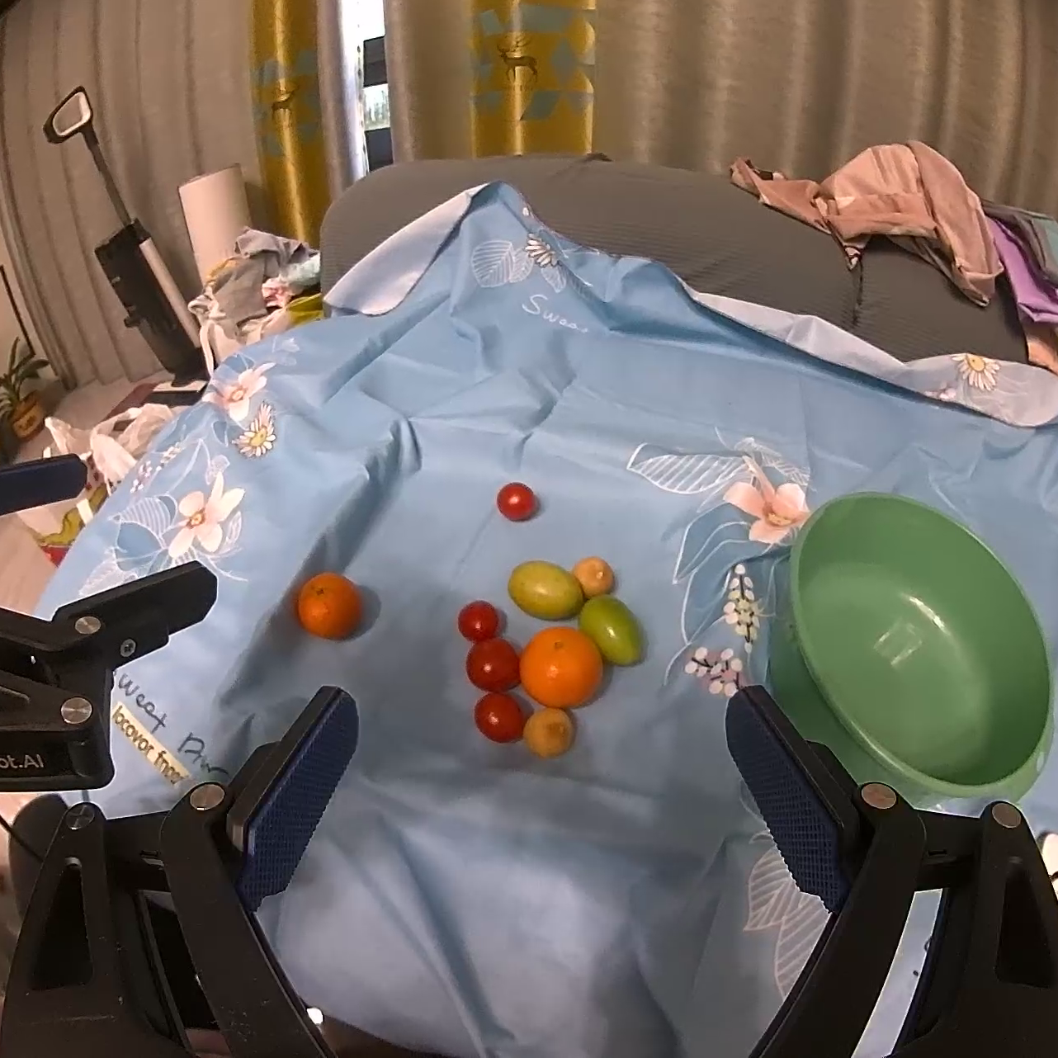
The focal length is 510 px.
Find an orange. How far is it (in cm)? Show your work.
Pixel: (558, 664)
Endpoints: (520, 667), (602, 667)
Size in pixels = 602 − 520 = 82 px
Real size ≈ 4.4 cm
Distance from the camera = focal length × real size / size in pixels = 510 × 4.4 / 82 = 27.4 cm
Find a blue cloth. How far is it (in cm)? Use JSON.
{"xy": [480, 895], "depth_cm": 20.3}
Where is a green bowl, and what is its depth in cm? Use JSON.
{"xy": [907, 657], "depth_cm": 28.1}
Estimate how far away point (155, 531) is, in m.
0.359
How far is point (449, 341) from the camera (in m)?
0.538
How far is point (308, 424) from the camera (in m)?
0.419
